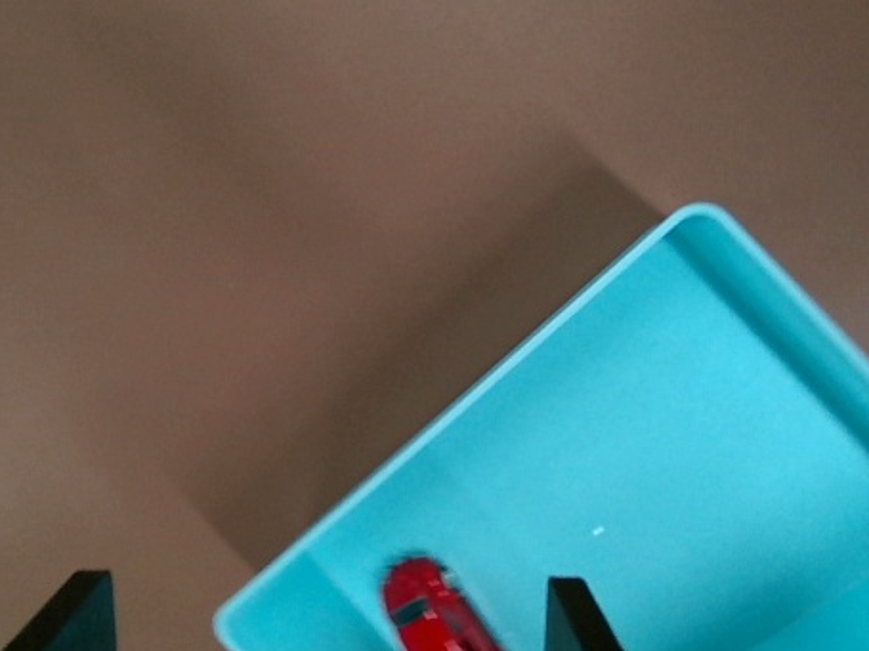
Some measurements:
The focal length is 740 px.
**Question:** Operator question: how far should I jog the arm left/right and up/down to center on the box near [799, 378]?
**Answer:** Right: 9.0 in, then up: 0.2 in

**Question:** which way to nudge the arm for the toy near [447, 630], left or right
**Answer:** Right

**Question:** Compute the distance along the gripper's forward axis from the finger tips to the box near [799, 378].
**Answer:** ~8.6 in

**Question:** Does the robot need to move its hand up or down, as its camera sees things, to point at the toy near [447, 630]?
**Answer:** Down

**Question:** How far is the toy near [447, 630] beyond where the jaws currently end, along the gripper axis?
**Answer:** ~8.5 in

